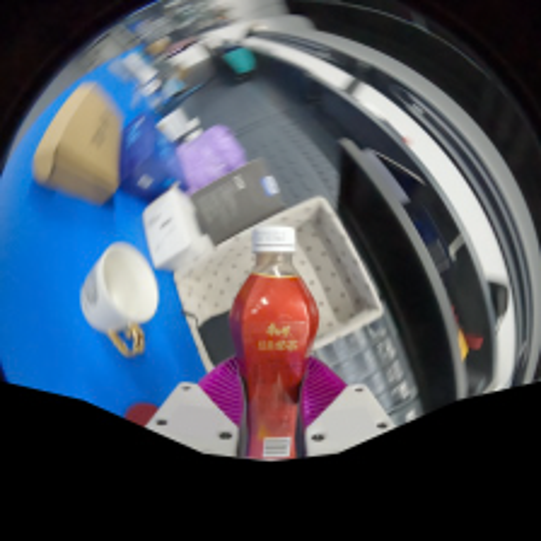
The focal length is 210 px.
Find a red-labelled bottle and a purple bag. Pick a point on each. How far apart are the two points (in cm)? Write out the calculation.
Red-labelled bottle: at (274, 317), depth: about 9.7 cm
Purple bag: at (216, 153), depth: about 51.3 cm
Offset in the image plane: about 38.1 cm
Depth offset = 51.3 - 9.7 = 41.6 cm
Straight-line distance = sqrt(offset in the image plane^2 + depth offset^2) = sqrt(38.1^2 + 41.6^2) = 56.4 cm
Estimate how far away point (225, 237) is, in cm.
49.9
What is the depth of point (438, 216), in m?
0.428
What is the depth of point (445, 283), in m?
0.476
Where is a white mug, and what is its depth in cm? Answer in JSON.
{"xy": [119, 293], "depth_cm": 23.3}
